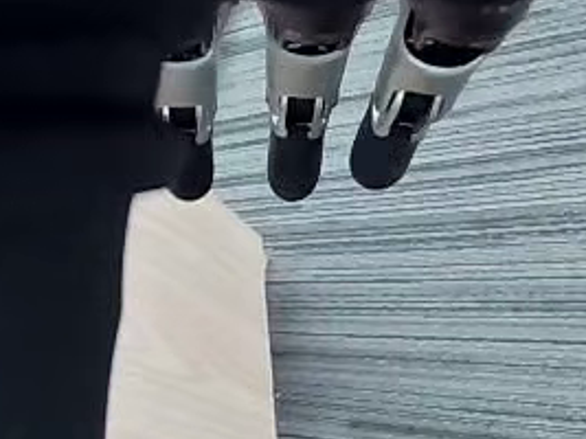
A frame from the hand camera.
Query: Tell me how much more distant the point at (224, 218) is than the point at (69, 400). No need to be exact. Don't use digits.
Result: Sixty-six centimetres.
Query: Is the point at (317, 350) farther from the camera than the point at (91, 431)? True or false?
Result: True.
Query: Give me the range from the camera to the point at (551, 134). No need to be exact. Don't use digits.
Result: Seventy-two centimetres.
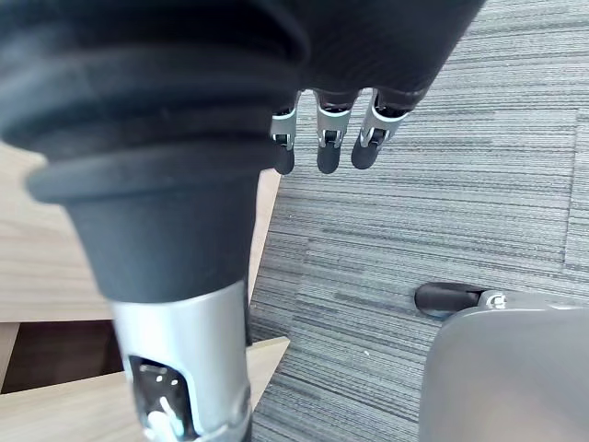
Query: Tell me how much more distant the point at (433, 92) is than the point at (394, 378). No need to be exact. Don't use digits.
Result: Eight centimetres.
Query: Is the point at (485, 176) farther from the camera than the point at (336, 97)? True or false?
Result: True.
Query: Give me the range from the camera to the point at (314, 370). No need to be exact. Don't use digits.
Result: Sixty centimetres.
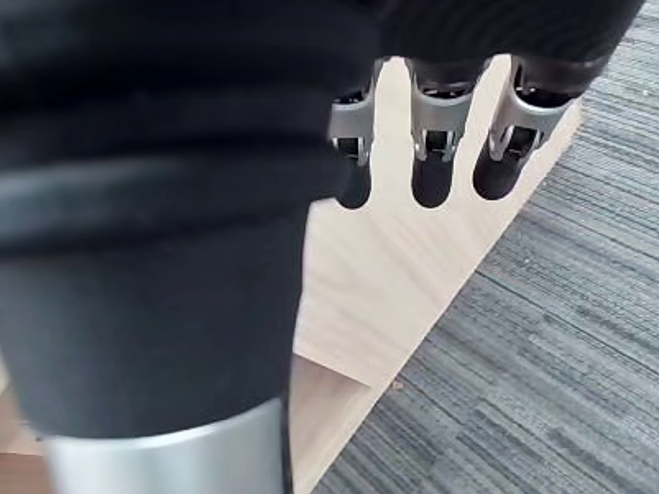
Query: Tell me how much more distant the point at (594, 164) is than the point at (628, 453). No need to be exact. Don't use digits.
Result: Sixteen centimetres.
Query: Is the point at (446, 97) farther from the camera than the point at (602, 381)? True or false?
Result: False.
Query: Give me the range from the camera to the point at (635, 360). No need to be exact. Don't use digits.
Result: Fifty-four centimetres.
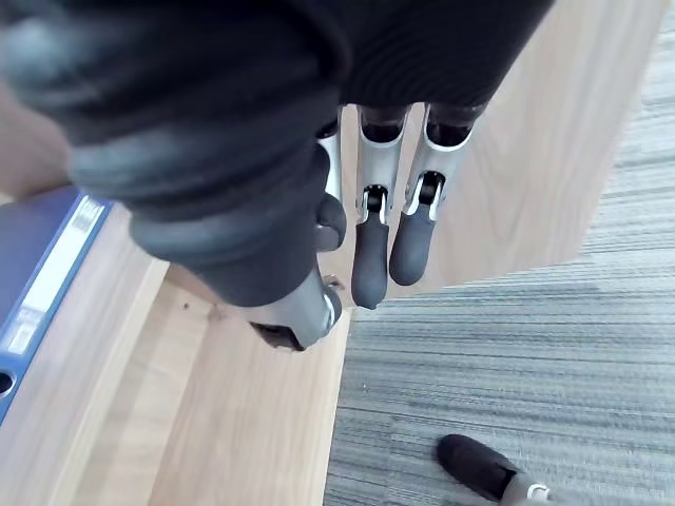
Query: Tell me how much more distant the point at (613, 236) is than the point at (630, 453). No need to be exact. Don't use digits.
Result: Thirteen centimetres.
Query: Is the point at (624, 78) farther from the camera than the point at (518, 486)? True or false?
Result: False.
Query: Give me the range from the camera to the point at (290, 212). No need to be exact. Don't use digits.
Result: Seven centimetres.
